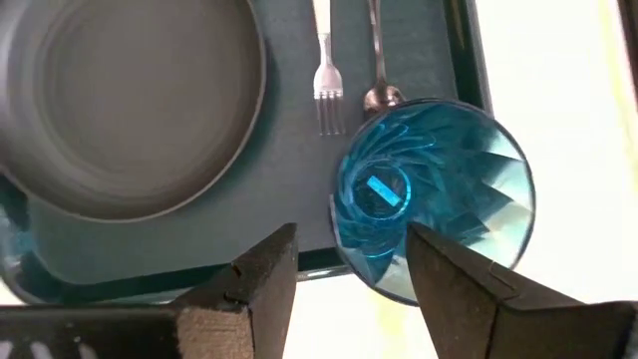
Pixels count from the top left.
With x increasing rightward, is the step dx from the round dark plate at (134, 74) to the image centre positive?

Yes

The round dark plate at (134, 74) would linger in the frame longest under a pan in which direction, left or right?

Left

